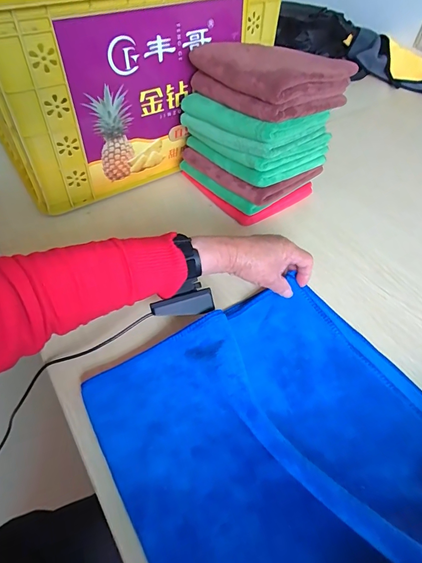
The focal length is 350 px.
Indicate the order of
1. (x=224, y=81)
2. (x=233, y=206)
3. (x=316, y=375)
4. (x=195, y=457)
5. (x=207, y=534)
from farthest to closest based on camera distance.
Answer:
1. (x=233, y=206)
2. (x=224, y=81)
3. (x=316, y=375)
4. (x=195, y=457)
5. (x=207, y=534)

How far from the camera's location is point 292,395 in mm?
386

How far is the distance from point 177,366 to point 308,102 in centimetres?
37.2

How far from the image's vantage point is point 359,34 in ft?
3.519

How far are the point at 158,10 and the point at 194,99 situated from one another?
124 mm

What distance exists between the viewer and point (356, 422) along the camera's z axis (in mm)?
370

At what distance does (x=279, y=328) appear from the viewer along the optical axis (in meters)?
0.431

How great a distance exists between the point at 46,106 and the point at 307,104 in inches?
13.51

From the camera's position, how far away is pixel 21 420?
46.6cm

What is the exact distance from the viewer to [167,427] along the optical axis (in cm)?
36.3

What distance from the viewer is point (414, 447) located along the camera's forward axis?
1.164 feet

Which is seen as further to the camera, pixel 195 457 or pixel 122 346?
pixel 122 346

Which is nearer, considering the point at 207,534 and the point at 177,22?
the point at 207,534

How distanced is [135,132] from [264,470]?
468mm

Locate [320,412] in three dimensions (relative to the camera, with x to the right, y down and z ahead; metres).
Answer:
(0.111, 0.129, 0.376)

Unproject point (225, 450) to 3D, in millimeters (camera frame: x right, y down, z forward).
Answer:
(13, 152, 349)

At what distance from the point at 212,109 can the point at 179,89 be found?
0.259 feet

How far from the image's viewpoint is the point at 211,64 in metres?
0.439

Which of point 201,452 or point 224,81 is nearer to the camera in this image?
point 201,452

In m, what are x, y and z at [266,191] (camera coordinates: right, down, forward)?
(0.081, -0.132, 0.497)

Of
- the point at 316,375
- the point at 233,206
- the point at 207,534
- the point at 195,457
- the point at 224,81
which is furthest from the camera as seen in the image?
the point at 233,206

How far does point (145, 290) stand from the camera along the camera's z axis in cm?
37.6

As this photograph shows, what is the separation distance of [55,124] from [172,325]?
1.016 ft
